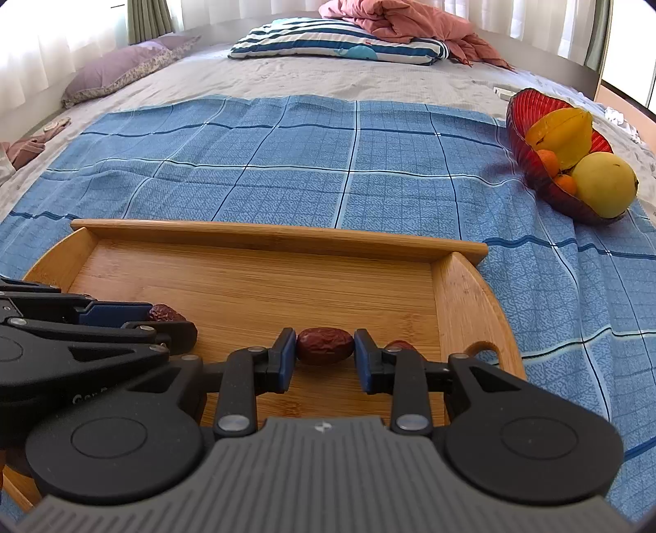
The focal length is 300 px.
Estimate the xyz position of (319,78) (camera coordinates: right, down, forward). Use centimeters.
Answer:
(-1.0, -40.5, 59.5)

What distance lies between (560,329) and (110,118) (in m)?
0.749

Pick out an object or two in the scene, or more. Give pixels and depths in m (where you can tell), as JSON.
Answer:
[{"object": "round yellow fruit", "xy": [605, 189]}, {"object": "purple pillow", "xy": [122, 69], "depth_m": 0.834}, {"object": "blue checked cloth", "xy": [328, 163], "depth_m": 0.318}, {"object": "red bowl", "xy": [523, 143], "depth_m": 0.281}, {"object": "starfruit", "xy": [564, 133], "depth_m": 0.269}, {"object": "striped pillow", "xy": [336, 44], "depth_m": 0.757}]

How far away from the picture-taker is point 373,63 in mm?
722

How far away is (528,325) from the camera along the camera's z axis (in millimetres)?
177

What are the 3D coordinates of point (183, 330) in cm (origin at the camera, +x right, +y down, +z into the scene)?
(-7.9, 3.9, 15.6)

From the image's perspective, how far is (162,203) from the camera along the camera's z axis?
0.276 meters

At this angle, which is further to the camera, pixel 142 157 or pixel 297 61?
pixel 297 61

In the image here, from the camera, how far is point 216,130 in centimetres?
37.8

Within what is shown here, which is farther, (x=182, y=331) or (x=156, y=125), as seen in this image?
(x=156, y=125)

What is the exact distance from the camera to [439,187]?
0.291 m

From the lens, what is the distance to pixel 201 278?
208 millimetres

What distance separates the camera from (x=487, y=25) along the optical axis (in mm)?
947

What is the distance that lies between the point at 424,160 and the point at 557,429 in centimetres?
32.5

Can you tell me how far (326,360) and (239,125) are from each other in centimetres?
36.0

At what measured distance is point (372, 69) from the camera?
26.16 inches

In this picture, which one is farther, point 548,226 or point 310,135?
point 310,135

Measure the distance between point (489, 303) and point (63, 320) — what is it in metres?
0.240
